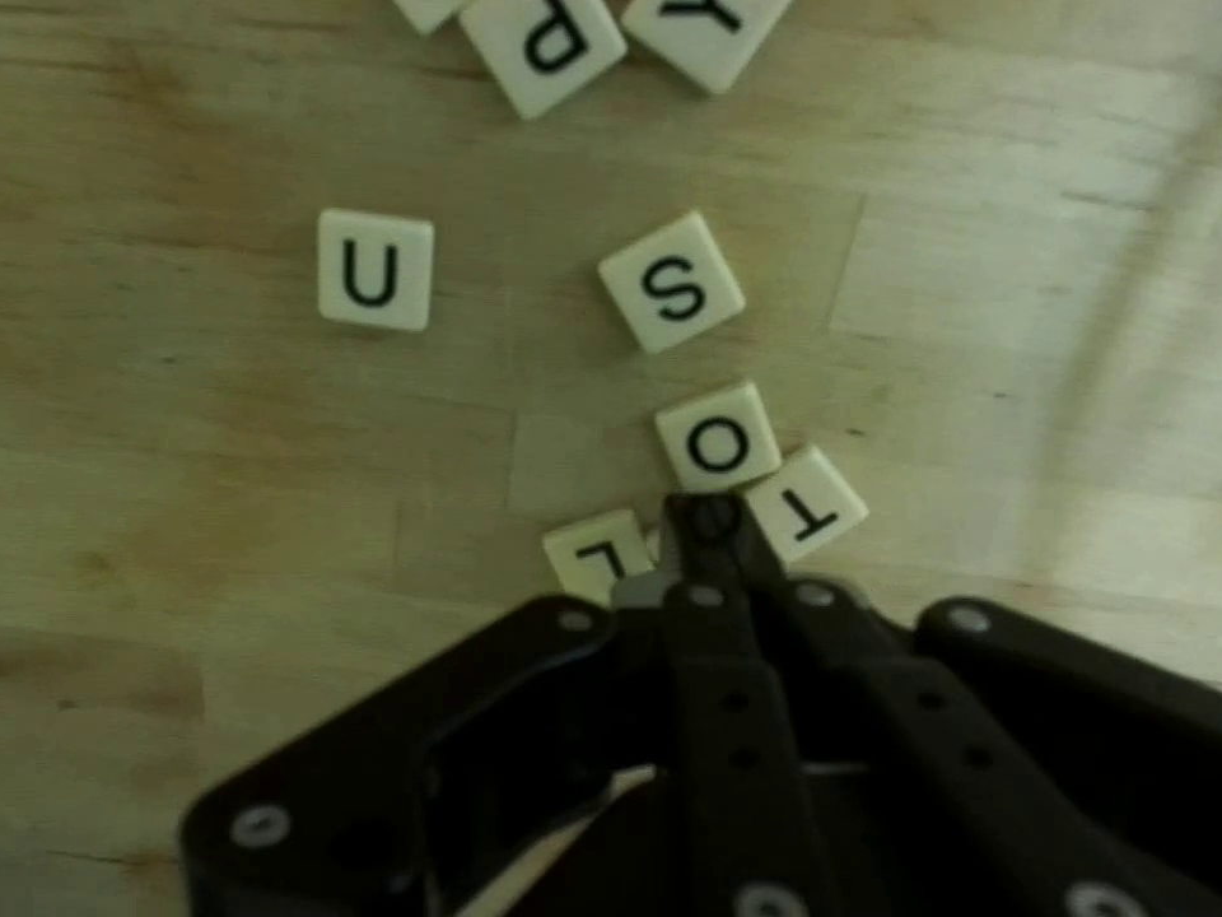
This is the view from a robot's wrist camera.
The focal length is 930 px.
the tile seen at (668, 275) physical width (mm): 19
